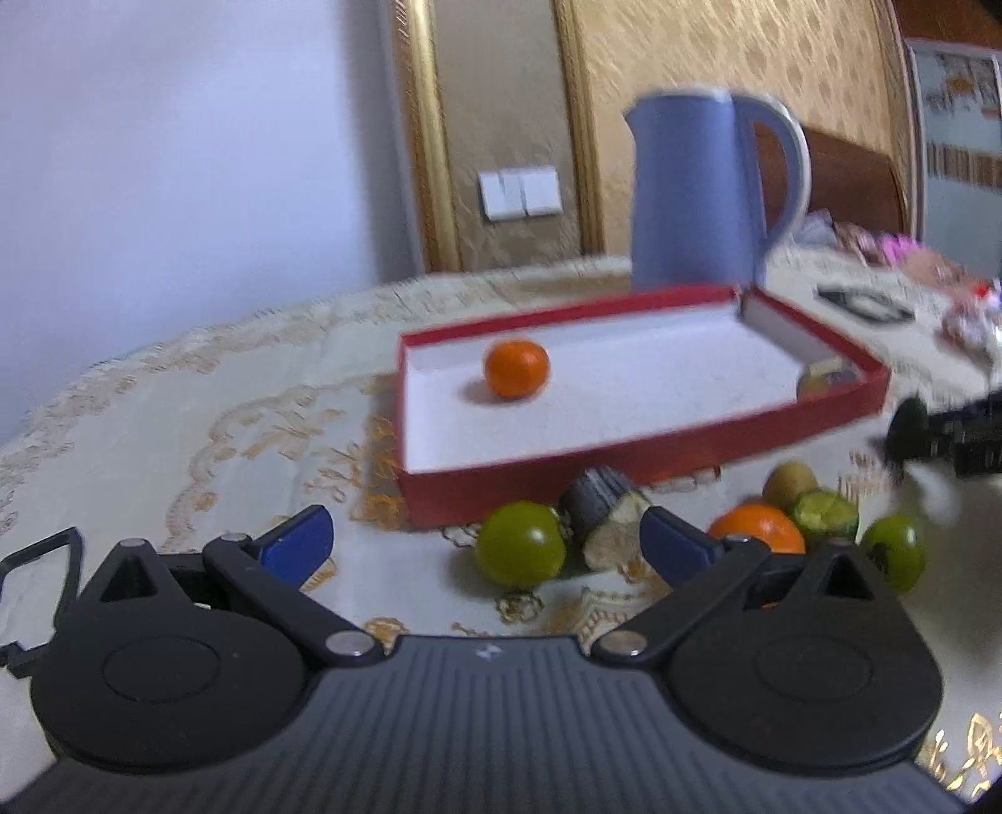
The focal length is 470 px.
- Moving the tangerine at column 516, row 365 toward the blue kettle: is that a move to the left or to the right in this view?
= right
- Estimate the width of the tangerine: is it above 8 cm?
= no
- The blue kettle doesn't move. Which direction in the frame, up or down, does the tangerine have to travel to reach it?
= up
- Looking at this image, is the tangerine placed to the right or the left of the shallow red box at column 669, row 382?
= left
